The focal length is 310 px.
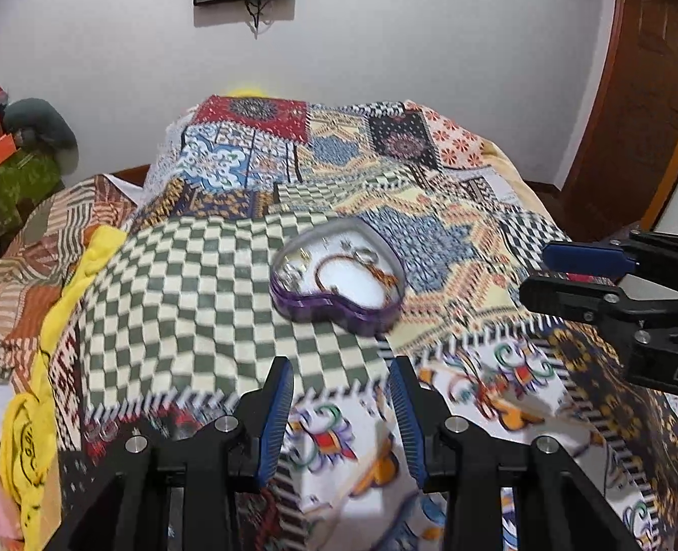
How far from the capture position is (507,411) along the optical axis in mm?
155

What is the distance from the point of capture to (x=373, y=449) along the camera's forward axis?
151mm

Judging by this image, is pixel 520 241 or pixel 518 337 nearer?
pixel 518 337

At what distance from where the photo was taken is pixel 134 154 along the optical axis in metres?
1.18

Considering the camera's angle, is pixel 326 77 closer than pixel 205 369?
No

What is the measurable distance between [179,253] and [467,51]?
160.3cm

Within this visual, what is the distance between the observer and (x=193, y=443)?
0.07 meters

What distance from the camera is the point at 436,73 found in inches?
48.18

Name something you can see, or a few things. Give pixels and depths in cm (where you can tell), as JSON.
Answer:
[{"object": "patchwork bedspread", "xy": [469, 245], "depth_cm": 26.9}, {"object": "bangle", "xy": [342, 270]}]

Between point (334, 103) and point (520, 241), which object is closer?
point (520, 241)

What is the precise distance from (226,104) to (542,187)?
2.16 m

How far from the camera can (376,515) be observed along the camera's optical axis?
11.6cm

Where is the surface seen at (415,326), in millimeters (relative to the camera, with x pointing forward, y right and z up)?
(222, 56, -37)

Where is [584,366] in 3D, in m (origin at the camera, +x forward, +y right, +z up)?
(0.175, 0.188, -0.068)

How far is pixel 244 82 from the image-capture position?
111.6 cm

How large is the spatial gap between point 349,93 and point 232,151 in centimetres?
102.5

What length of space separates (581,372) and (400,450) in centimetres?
15.3

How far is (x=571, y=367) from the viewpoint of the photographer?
17.6 cm
